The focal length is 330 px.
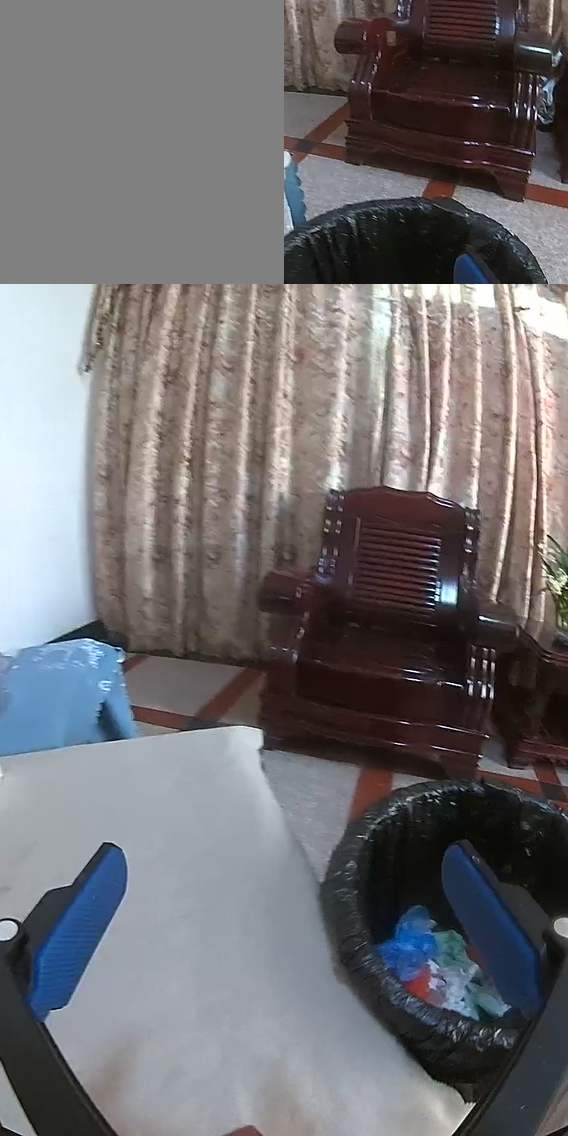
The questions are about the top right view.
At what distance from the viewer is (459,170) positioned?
1430 millimetres

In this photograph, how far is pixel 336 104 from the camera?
79.14 inches

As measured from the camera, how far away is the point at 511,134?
117.9 cm

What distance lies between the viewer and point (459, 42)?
163.6cm

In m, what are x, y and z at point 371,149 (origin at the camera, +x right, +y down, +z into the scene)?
(-0.230, 0.031, 1.371)

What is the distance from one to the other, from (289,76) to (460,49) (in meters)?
1.345

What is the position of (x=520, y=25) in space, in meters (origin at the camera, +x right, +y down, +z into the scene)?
(0.497, -0.560, 1.509)

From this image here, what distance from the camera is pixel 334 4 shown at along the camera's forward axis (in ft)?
6.207

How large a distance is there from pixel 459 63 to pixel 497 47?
226 mm

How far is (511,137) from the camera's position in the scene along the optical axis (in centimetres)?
118.3

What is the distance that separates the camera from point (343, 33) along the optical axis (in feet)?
3.900

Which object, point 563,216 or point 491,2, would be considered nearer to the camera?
point 563,216

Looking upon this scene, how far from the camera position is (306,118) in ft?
6.074

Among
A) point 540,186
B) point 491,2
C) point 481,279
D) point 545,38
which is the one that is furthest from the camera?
point 491,2

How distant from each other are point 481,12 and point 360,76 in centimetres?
74.1

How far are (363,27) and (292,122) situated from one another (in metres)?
0.882

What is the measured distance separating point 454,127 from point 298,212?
0.696 m

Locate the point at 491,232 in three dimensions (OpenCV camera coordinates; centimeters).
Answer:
(8.5, 10.7, 39.0)

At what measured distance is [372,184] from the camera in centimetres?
131.5

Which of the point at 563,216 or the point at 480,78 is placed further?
the point at 480,78

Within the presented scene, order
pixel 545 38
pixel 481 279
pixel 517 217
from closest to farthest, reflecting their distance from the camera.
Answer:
pixel 481 279 → pixel 545 38 → pixel 517 217

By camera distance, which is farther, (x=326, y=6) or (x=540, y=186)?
(x=326, y=6)

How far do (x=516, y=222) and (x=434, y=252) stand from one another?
0.804 m
